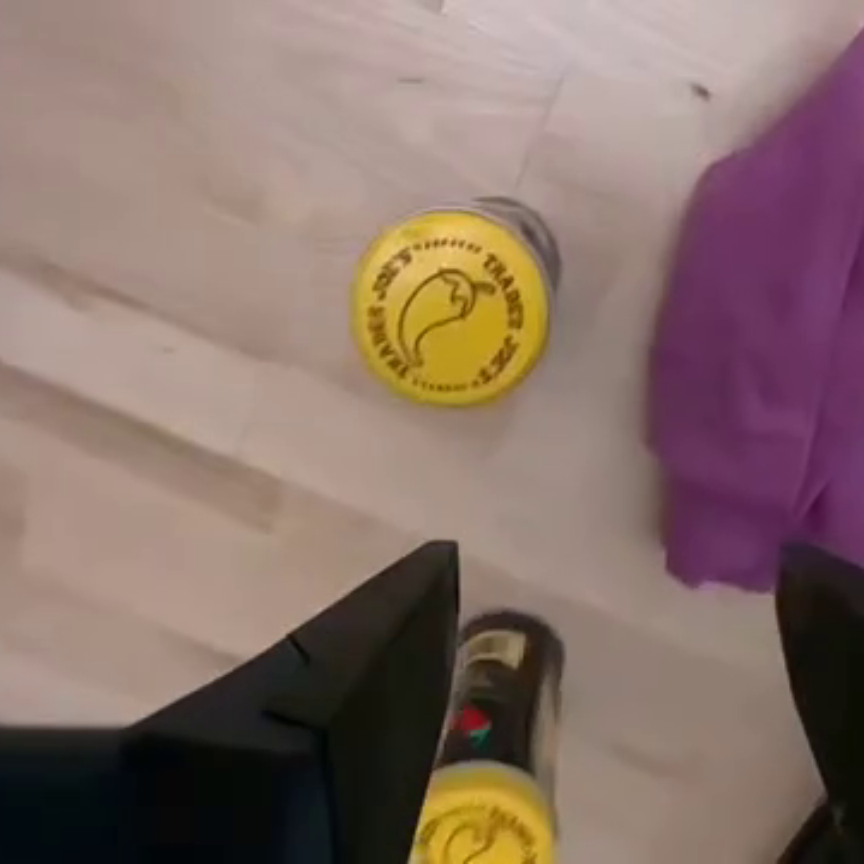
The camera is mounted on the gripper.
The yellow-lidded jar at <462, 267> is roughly 1.9 inches across.
